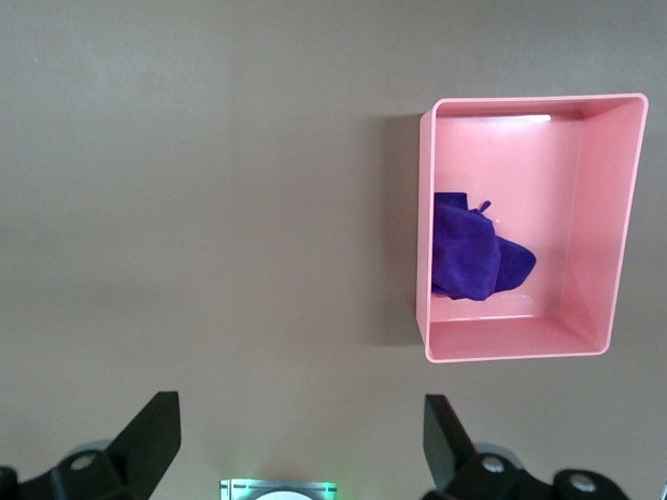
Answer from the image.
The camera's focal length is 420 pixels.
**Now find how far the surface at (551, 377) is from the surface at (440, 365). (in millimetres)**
approx. 183 millimetres

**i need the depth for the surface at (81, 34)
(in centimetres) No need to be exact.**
approx. 52 centimetres

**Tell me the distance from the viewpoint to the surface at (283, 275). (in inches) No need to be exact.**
approx. 24 inches

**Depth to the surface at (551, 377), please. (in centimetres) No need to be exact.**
approx. 66 centimetres

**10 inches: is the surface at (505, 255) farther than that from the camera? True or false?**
true

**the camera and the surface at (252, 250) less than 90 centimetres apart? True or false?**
true

